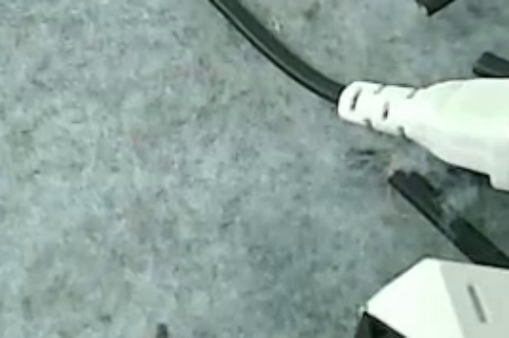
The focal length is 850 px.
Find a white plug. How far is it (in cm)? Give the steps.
Location: (479, 124)
Opposite edges: (481, 78), (488, 177)
Span in pixels = sqrt((488 - 481)**2 + (177 - 78)**2) = 99 px
Physical span ~ 2.0 cm
Distance = focal length * physical span / span in pixels = 850 * 2.0 / 99 = 17.2 cm
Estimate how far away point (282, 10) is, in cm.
19.3
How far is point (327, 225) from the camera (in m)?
0.176
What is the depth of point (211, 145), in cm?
18.6
